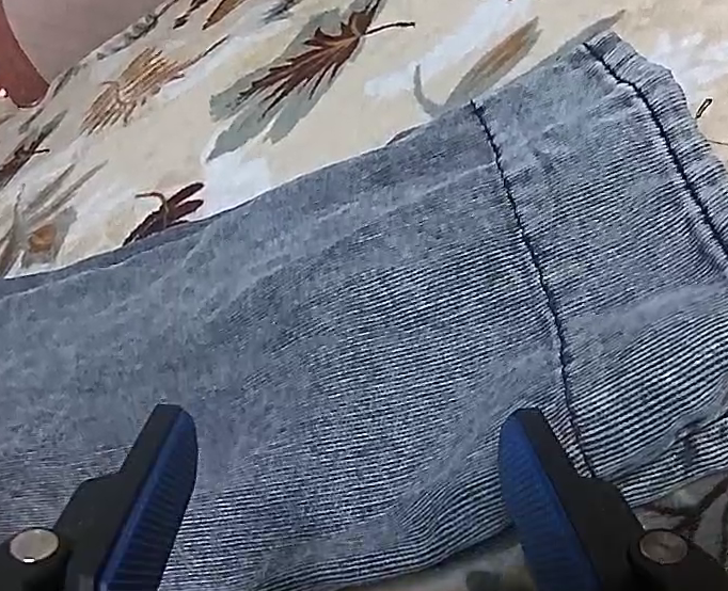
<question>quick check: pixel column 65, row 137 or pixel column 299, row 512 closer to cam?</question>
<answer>Pixel column 299, row 512 is closer to the camera.</answer>
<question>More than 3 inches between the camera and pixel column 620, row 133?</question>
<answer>yes</answer>
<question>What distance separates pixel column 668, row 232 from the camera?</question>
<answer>6.7 inches.</answer>
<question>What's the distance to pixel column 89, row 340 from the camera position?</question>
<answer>I'd say 11.2 inches.</answer>
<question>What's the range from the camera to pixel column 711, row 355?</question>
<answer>4.9 inches.</answer>
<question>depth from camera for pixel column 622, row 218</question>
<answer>The depth is 7.1 inches.</answer>
